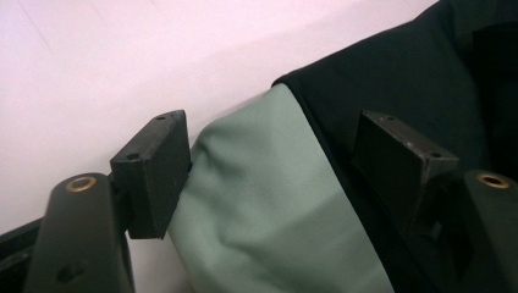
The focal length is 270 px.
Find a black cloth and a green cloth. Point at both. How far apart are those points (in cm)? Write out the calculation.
Black cloth: at (400, 76), depth: about 16.7 cm
Green cloth: at (266, 232), depth: about 10.0 cm
Gap in the image plane: about 11.6 cm
Depth gap = 16.7 - 10.0 = 6.7 cm
Distance = sqrt(gap in the image plane^2 + depth gap^2) = sqrt(11.6^2 + 6.7^2) = 13.4 cm
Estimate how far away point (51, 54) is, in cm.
13.0
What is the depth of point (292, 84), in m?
0.14
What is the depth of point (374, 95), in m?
0.16
